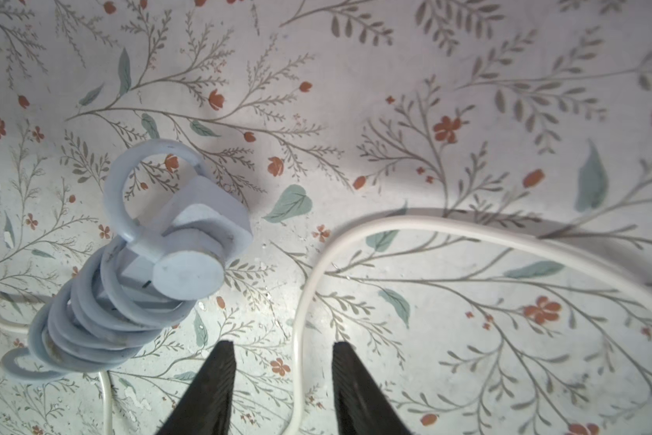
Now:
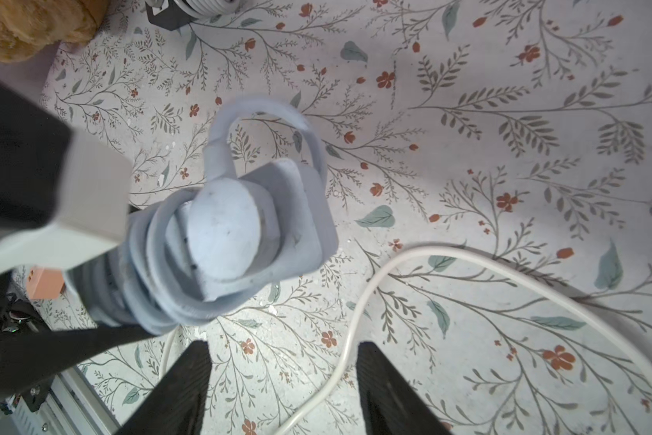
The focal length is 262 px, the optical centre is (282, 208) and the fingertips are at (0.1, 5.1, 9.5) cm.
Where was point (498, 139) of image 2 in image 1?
[418, 34]
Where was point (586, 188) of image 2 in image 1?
[550, 74]
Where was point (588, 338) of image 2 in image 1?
[573, 278]
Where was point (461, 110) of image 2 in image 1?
[356, 4]
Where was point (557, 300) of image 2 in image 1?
[527, 249]
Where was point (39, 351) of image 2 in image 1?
out of view
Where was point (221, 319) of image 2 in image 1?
[156, 380]
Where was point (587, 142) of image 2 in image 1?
out of view
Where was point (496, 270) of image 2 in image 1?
[450, 230]
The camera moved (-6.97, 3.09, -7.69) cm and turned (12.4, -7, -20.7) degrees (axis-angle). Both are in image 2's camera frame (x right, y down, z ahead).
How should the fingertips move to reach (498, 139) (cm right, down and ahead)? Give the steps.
Same point in image 1: (418, 34)
Lens distortion: small, but non-square pixels can throw off triangulation
Depth by eye ≈ 21.3 cm
Right of the camera ≈ 17.6 cm
Down from the camera ≈ -5.3 cm
Offset = (right, down, depth) − fingertips = (17.6, -5.3, 21.3) − (0.1, 5.1, 9.5) = (17.5, -10.4, 11.8) cm
Between the fingers? no
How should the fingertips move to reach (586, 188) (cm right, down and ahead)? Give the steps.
Same point in image 1: (550, 74)
Lens distortion: small, but non-square pixels can throw off triangulation
Depth by eye ≈ 18.9 cm
Right of the camera = (x − centre x) × depth ÷ focal length = (586 − 282) × 18.9 ÷ 262 = 21.9 cm
Down from the camera = (y − centre y) × depth ÷ focal length = (188 − 208) × 18.9 ÷ 262 = -1.4 cm
Offset = (right, down, depth) − fingertips = (21.9, -1.4, 18.9) − (0.1, 5.1, 9.5) = (21.8, -6.5, 9.4) cm
Between the fingers? no
